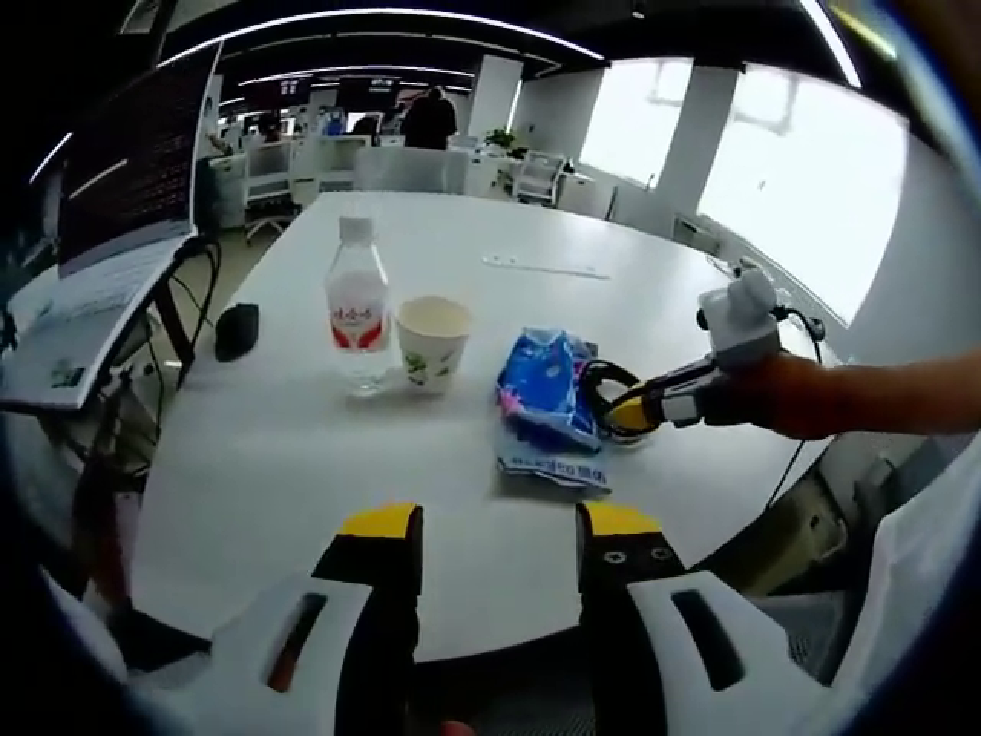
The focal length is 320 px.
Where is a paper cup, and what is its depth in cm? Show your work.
Position in the image: (434, 322)
Edges: (412, 385), (441, 298)
Apparent size = sqrt((441 - 412)^2 + (385 - 298)^2) = 92 px
Actual size ≈ 9.0 cm
Distance from the camera = focal length * actual size / apparent size = 320 * 9.0 / 92 = 31.3 cm
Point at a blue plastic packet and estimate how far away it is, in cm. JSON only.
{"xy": [543, 410], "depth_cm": 29.4}
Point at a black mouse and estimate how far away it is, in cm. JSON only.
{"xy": [236, 330], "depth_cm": 29.0}
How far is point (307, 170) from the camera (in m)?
2.022
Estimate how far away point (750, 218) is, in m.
1.889
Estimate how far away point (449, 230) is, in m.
0.706
